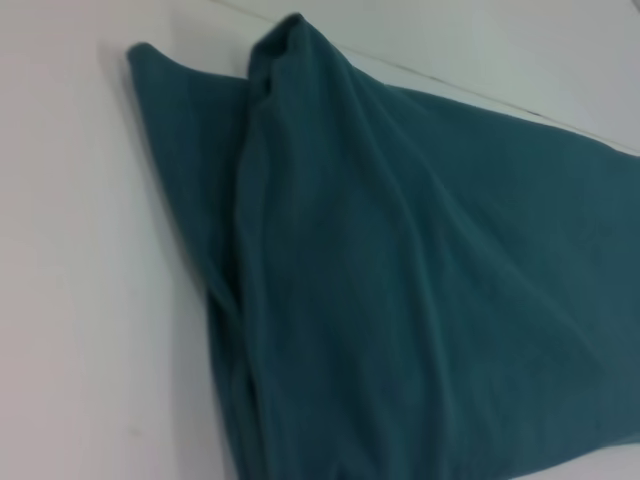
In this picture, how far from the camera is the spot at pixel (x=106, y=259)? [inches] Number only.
8.5
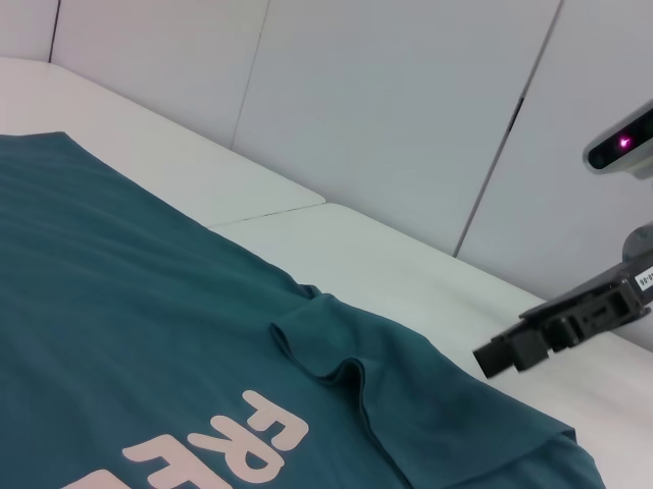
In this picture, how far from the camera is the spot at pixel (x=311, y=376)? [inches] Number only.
16.7
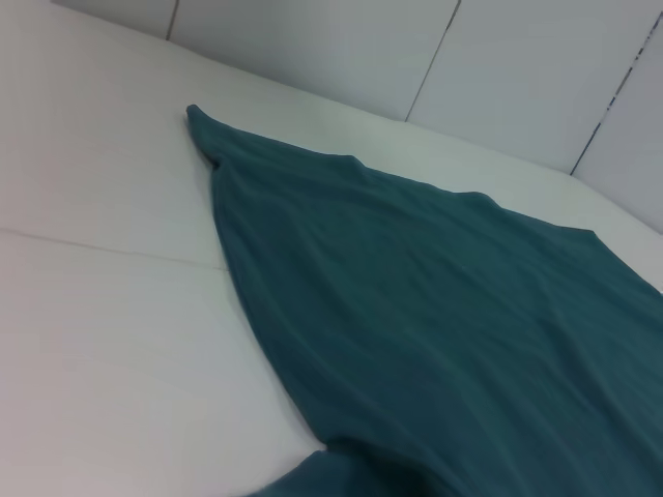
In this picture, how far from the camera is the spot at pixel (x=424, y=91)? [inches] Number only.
40.5
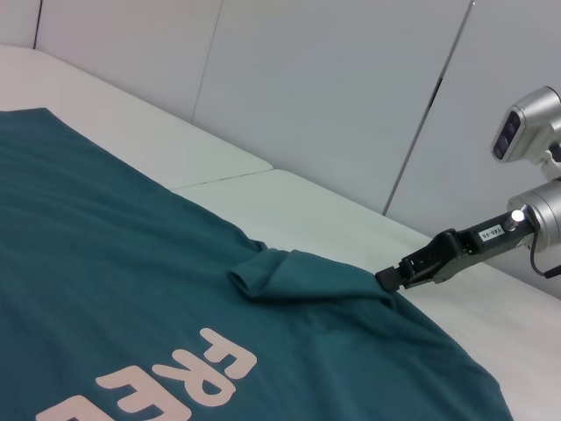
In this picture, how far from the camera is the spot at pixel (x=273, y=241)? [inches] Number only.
23.0
